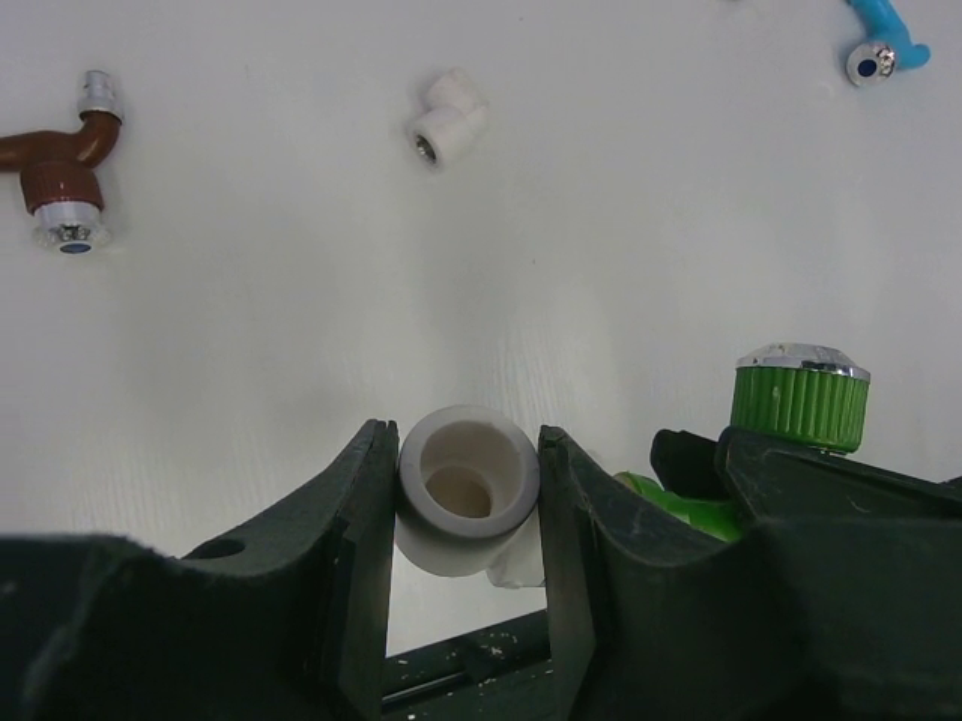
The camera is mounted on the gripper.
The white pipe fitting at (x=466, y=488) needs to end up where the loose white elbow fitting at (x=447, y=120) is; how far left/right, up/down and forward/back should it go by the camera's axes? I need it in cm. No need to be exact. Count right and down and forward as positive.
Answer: [-2, -19, +24]
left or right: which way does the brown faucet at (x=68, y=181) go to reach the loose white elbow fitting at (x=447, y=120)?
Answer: right
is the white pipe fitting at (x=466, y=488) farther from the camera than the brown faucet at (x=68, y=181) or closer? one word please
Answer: closer
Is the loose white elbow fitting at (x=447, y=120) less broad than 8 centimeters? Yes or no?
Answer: Yes.
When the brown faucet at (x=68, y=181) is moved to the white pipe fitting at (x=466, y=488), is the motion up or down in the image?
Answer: down
